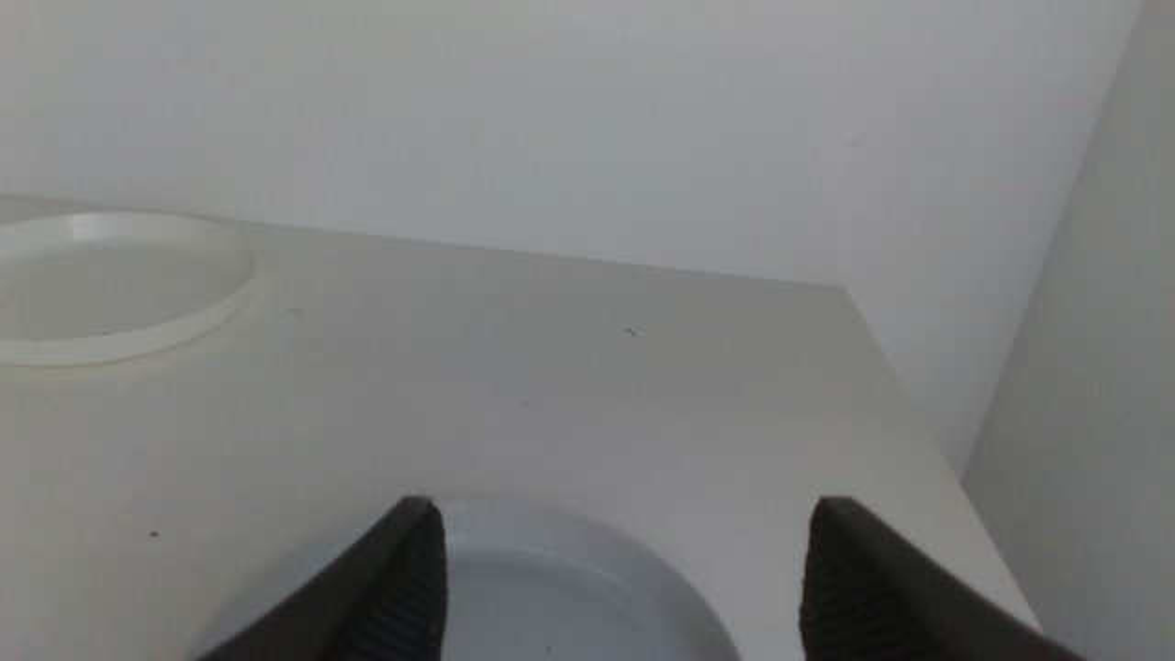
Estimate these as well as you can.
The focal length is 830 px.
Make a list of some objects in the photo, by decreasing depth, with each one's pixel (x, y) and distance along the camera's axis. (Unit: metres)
- white round tray: [87, 287]; 0.516 m
- white round tray: [525, 582]; 0.332 m

